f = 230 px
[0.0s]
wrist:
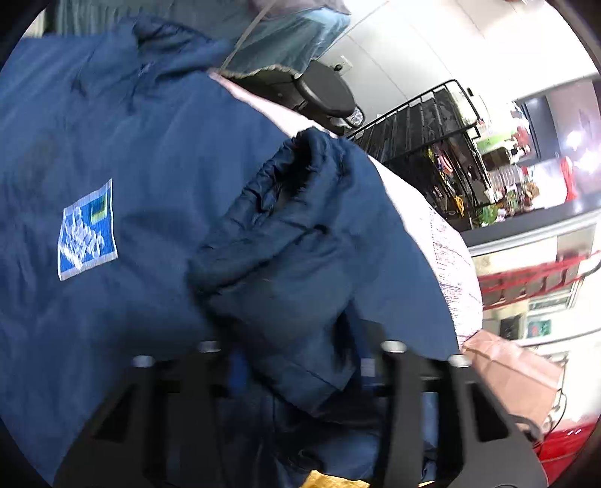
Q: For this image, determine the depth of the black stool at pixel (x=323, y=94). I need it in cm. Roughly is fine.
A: 74 centimeters
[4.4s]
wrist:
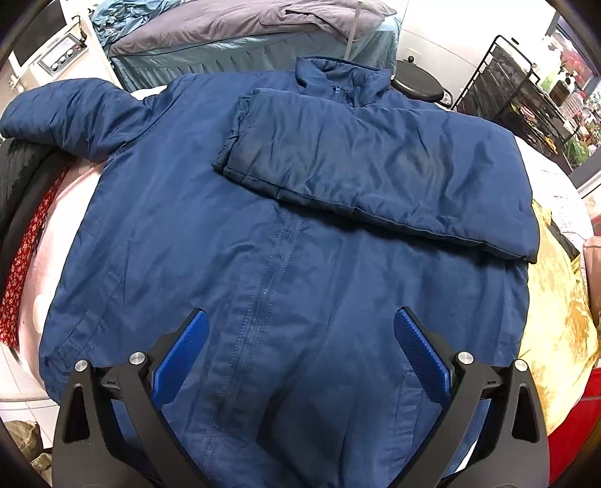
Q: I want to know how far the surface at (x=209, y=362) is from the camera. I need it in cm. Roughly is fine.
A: 18 centimeters
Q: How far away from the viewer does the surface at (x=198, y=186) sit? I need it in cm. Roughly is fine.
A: 24 centimeters
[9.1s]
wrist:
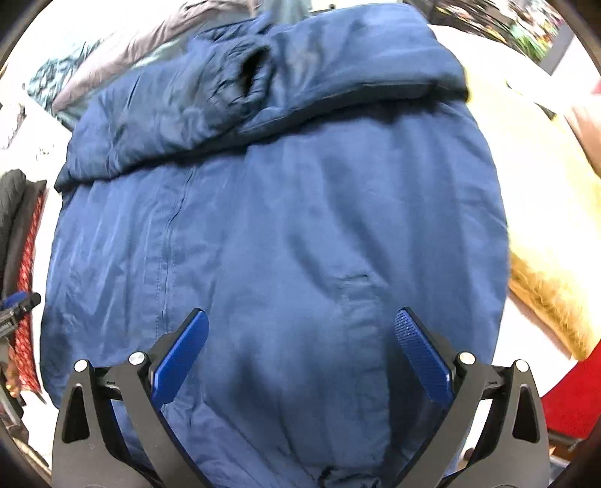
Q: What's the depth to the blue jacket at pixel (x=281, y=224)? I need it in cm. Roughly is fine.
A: 18 centimeters
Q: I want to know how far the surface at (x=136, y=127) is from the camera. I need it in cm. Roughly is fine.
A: 22 centimeters
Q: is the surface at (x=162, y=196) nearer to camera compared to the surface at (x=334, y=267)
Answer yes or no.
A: no
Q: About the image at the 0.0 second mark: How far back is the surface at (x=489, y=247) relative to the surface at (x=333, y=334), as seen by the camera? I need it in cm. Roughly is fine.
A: 129 centimeters
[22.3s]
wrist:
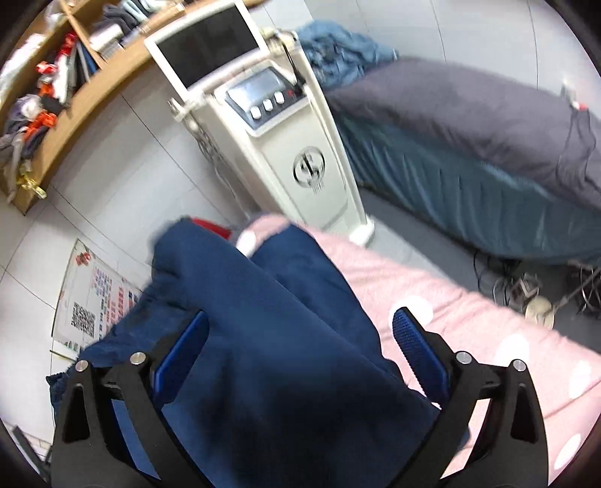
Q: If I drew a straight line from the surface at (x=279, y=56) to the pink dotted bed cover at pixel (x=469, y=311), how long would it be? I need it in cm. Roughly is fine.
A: 83 centimeters
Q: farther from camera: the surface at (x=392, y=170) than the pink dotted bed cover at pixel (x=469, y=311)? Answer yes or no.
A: yes
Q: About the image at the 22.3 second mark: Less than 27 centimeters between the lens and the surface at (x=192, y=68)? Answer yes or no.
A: no
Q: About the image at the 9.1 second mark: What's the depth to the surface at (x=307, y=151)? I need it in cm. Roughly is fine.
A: 18 centimeters
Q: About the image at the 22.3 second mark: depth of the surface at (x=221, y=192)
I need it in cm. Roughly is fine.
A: 120 centimeters
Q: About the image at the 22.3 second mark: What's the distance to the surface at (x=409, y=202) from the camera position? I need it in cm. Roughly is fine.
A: 108 centimeters
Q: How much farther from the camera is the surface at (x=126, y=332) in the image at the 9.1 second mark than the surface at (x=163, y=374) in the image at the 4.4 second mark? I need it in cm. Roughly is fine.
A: 11 centimeters
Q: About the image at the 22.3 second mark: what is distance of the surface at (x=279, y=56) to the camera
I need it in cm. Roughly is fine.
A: 56 centimeters
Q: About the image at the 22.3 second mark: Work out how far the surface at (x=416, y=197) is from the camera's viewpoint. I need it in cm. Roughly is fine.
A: 100 centimeters
